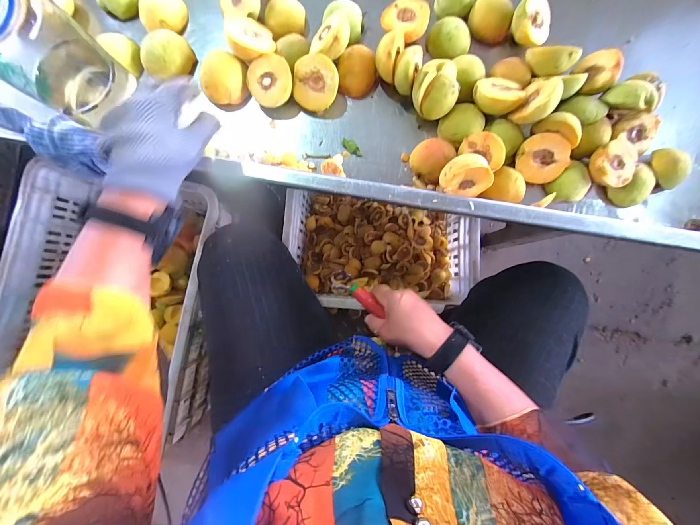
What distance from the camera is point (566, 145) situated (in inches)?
14.92

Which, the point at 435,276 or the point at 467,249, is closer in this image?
the point at 467,249

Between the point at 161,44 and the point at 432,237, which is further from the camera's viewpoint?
the point at 432,237

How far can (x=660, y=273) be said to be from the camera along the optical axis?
2.367 ft

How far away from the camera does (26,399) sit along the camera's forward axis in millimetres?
211

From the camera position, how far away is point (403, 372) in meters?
0.38

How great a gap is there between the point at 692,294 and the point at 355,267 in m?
0.84

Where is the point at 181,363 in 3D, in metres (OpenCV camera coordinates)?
(-0.304, 0.183, 0.556)

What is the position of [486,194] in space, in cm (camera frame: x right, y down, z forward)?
(18.5, -9.1, 41.7)

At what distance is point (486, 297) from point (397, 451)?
347mm

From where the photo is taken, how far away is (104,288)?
0.821 ft

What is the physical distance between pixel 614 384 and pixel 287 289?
34.92 inches

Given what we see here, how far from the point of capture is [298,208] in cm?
57.9

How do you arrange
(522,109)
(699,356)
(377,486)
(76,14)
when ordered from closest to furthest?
(377,486), (522,109), (76,14), (699,356)

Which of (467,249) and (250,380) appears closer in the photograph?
(250,380)

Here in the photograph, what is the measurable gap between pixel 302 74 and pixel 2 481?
1.486 ft

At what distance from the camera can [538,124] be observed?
39.8cm

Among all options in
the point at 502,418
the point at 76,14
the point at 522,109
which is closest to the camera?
the point at 502,418

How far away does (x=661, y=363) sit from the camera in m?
0.74

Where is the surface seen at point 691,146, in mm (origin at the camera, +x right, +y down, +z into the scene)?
(462, -157, 416)

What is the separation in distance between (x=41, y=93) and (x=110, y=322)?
12.14 inches

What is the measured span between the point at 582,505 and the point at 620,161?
0.39m

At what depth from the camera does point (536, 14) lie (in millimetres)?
401
